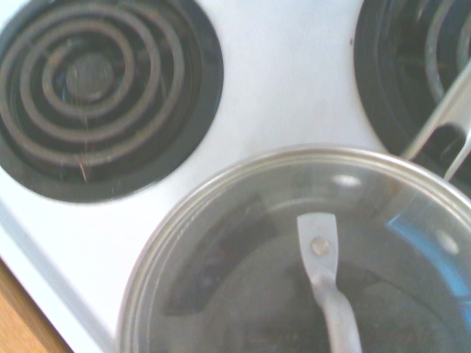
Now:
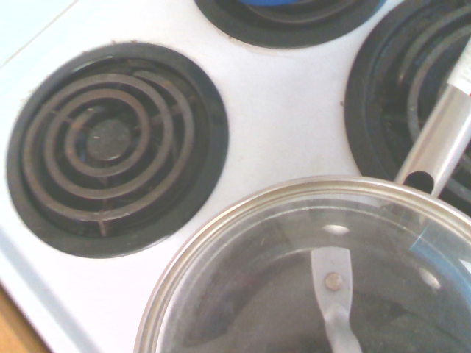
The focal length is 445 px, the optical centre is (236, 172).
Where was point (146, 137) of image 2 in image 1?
[131, 75]
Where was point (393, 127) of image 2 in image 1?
[407, 70]
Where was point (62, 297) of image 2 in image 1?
[41, 245]
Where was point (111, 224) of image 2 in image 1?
[93, 169]
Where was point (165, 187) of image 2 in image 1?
[152, 130]
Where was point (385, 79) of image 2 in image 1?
[402, 15]
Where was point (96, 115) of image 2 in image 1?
[76, 49]
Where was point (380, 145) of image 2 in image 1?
[391, 90]
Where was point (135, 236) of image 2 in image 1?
[119, 183]
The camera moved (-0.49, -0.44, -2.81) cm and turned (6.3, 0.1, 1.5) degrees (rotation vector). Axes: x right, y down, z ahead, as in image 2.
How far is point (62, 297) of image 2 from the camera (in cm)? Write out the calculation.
In image 1: (41, 245)
Lens distortion: small
Corrected for the turn = (41, 245) rotated by (-6.3, -0.1, -1.5) degrees = (38, 302)
Shift in x = 38 - 62 = -24 px
Pixels from centre = 38 - 236 = -198 px
Depth = (focal length * move right - pixels from centre * move ahead) / shift = (445 * (-0.49) - (-198) * (-2.81)) / (-24) = (-218.05 - 556.38) / (-24) = -774.43 / (-24) = 32.3 cm
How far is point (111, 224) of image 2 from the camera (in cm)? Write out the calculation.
In image 1: (93, 169)
Lens distortion: small
Corrected for the turn = (93, 169) rotated by (-6.3, -0.1, -1.5) degrees = (92, 222)
Shift in x = 92 - 111 = -19 px
Pixels from centre = 92 - 236 = -144 px
Depth = (focal length * move right - pixels from centre * move ahead) / shift = (445 * (-0.49) - (-144) * (-2.81)) / (-19) = (-218.05 - 404.64) / (-19) = -622.69 / (-19) = 32.8 cm
